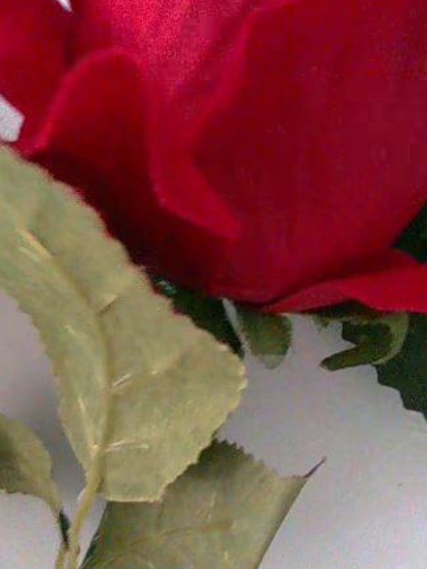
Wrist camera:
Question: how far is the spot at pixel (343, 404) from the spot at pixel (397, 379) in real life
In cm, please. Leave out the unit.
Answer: 1.9

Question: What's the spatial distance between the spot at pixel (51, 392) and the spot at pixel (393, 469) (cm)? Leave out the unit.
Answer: 8.6

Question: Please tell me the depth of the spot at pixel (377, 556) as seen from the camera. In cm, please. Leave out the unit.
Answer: 13.0

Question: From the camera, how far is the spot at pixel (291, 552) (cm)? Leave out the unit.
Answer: 12.8

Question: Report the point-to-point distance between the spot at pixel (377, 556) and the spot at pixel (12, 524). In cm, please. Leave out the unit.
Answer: 9.4

